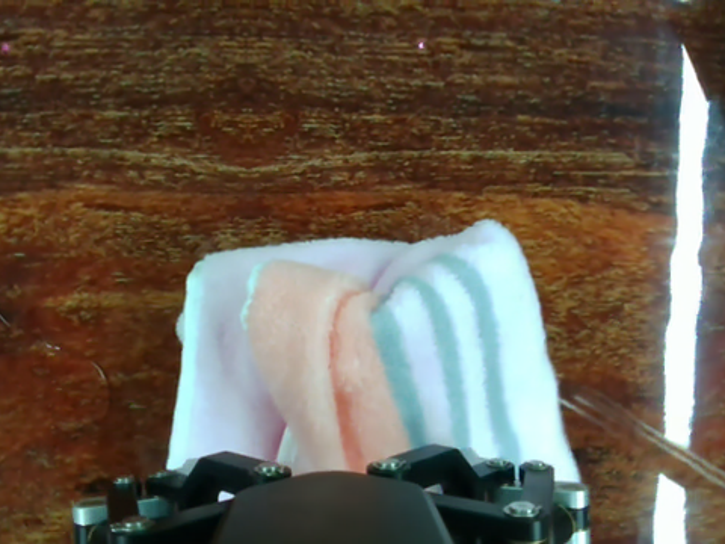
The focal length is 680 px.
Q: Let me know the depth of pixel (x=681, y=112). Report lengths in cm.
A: 34.9 cm.
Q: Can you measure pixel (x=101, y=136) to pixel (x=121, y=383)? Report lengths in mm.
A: Close to 115 mm.
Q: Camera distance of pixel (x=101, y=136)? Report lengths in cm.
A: Roughly 30.8 cm from the viewpoint.
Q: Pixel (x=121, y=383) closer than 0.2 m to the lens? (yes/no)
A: No.
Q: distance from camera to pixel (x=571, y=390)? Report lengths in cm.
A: It's roughly 35.6 cm from the lens.
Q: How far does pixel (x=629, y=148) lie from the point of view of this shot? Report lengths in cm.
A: The camera is 34.7 cm from pixel (x=629, y=148).
